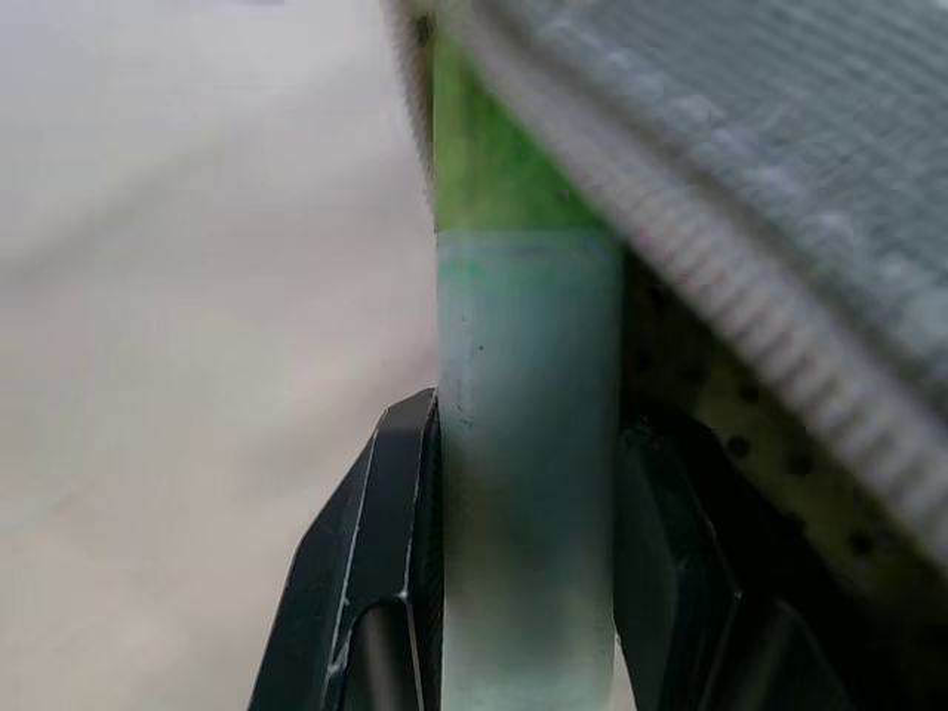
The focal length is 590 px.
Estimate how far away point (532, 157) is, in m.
0.072
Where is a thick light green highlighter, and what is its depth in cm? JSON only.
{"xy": [526, 445], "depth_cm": 7.7}
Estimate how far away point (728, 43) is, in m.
0.057
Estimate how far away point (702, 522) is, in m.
0.061
